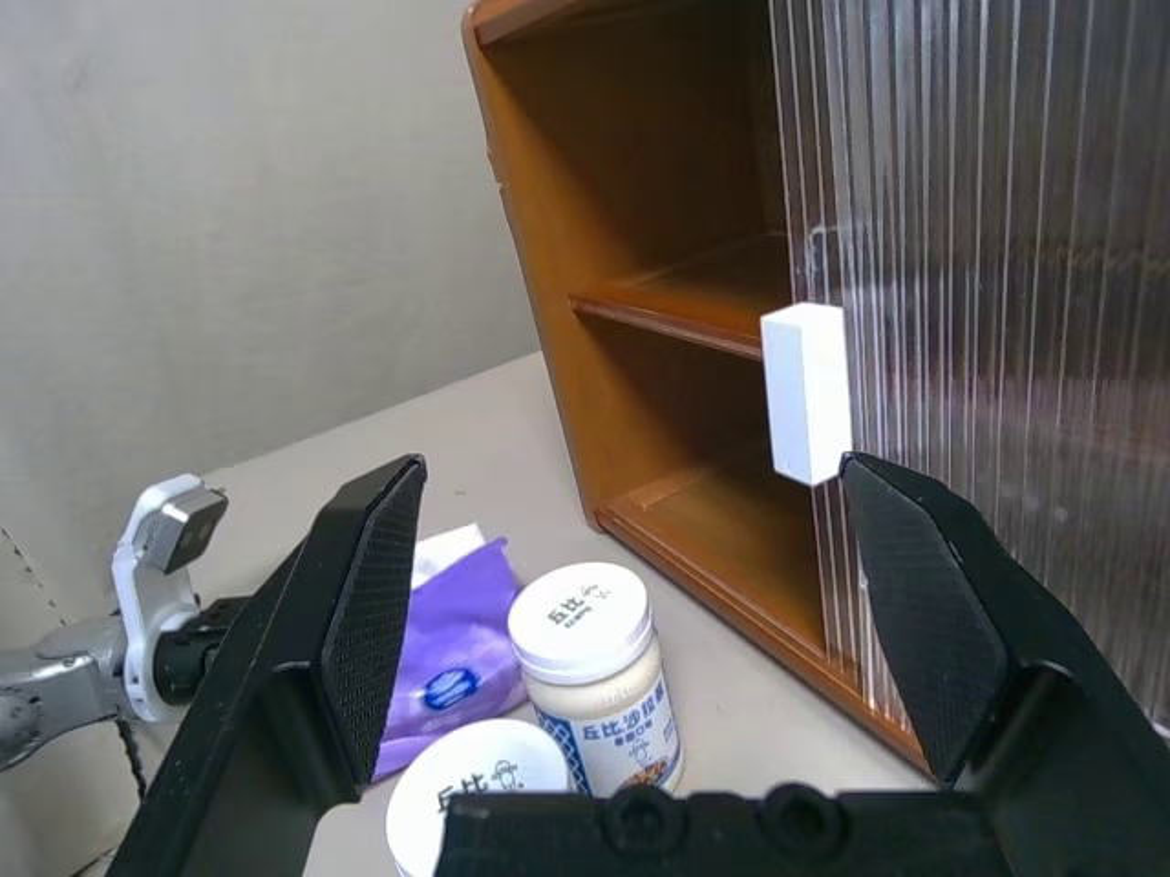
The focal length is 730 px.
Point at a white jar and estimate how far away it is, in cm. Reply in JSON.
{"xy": [578, 622], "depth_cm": 25.6}
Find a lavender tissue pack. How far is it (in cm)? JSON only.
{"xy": [457, 680], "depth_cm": 31.4}
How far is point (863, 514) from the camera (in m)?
0.10
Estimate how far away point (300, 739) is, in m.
0.07
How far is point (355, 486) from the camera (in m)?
0.10
